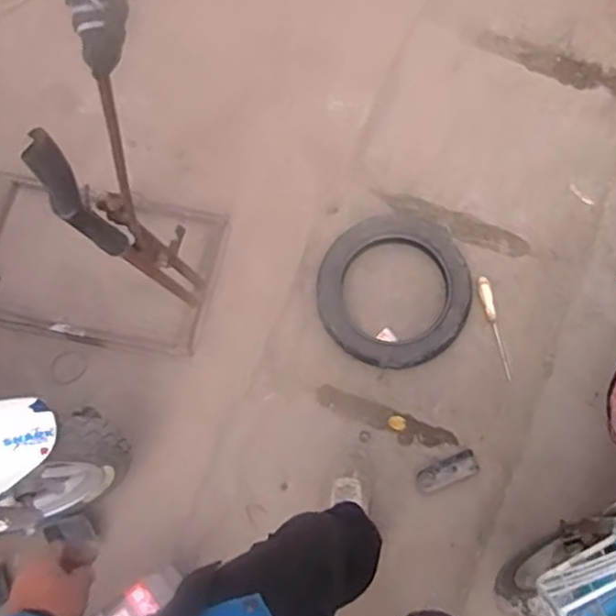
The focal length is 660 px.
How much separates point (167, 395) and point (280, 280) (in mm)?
380

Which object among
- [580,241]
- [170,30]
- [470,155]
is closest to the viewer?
[580,241]

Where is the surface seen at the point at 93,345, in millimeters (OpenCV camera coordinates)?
(-501, 85, 1655)

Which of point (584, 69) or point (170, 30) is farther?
point (170, 30)

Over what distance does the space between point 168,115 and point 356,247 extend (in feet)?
2.113

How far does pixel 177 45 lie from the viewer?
71.78 inches

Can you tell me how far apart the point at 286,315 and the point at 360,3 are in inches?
36.36

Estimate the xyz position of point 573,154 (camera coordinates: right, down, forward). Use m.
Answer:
(0.701, -0.406, 1.641)

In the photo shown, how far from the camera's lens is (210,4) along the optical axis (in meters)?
1.840

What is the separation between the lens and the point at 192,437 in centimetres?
158.1

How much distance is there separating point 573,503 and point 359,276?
2.381 ft

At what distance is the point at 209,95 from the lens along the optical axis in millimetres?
1800

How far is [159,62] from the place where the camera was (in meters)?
1.818

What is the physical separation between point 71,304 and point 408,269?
2.679 ft

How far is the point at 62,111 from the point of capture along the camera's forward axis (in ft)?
5.890

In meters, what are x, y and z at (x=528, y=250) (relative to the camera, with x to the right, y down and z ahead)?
(0.542, -0.142, 1.546)

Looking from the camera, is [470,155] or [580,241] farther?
[470,155]

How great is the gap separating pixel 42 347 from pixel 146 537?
0.513 metres

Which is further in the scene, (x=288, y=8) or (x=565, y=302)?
(x=288, y=8)

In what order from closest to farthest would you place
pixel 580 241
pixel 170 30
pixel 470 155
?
pixel 580 241 < pixel 470 155 < pixel 170 30

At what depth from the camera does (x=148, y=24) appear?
181.2 centimetres

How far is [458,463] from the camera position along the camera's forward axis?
1.484 m

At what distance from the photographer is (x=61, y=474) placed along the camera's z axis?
1492mm
